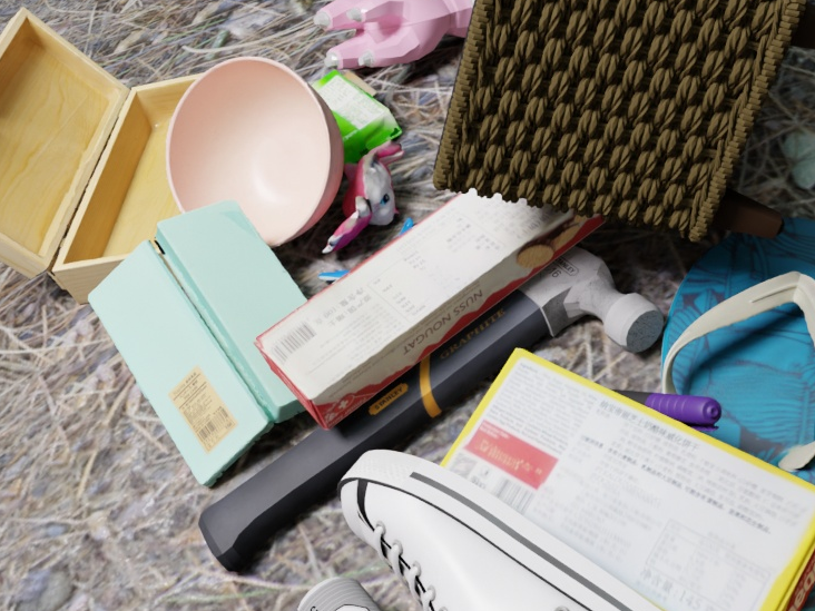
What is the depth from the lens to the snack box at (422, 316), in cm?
68.6
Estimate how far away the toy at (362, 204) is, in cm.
81.6
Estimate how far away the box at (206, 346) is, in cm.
72.7
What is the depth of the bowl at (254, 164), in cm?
82.5
